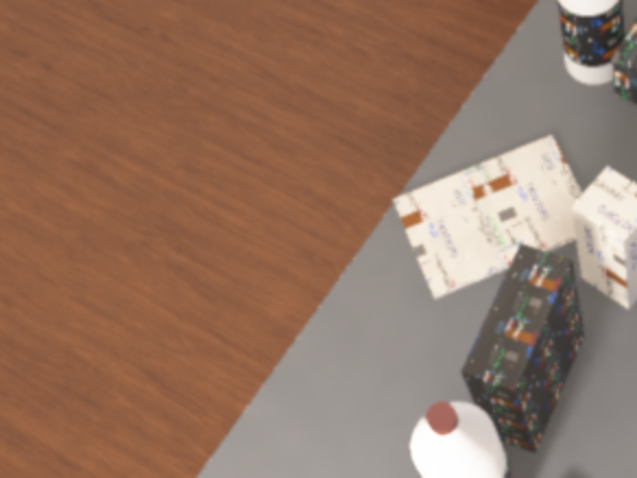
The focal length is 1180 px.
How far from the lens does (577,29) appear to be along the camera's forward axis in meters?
1.56

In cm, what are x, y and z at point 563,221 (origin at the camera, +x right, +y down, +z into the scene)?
(32.2, -2.4, 155.2)

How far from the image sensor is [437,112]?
2792mm

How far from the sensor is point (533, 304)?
50.49 inches

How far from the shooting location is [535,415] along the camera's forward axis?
1.36 metres

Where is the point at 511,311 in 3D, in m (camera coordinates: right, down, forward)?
(0.208, 0.079, 1.286)

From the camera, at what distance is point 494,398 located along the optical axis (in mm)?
1299

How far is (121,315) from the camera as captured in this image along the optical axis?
2.74 metres

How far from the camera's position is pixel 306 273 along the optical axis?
105.21 inches

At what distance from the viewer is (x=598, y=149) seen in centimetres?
160.1

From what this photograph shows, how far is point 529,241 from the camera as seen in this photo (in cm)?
155.1
